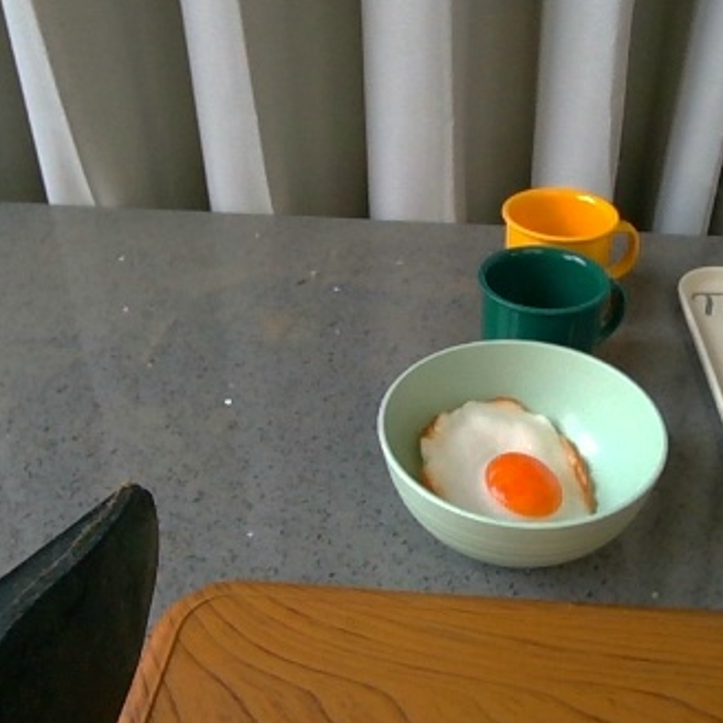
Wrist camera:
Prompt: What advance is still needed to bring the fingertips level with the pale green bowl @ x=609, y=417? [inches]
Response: Approx. 11.0 inches.

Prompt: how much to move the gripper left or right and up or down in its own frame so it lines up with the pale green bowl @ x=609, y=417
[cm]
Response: It's 8.3 centimetres to the right and 18.6 centimetres down in the gripper's frame.

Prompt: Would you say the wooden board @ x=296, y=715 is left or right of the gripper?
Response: The answer is left.

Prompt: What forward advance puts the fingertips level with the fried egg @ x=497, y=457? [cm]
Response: 25.8 centimetres in the pointing direction.

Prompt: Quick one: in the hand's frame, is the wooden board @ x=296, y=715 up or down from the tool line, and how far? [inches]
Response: The up/down offset of the wooden board @ x=296, y=715 from the tool axis, in the gripper's own frame, is 8.4 inches down.

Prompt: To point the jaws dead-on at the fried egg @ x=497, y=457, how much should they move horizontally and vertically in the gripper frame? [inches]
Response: The alignment correction needed for the fried egg @ x=497, y=457 in the gripper's frame is 1.0 inches to the right and 7.6 inches down.

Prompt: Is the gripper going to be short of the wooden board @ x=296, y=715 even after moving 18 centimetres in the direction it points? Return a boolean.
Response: False

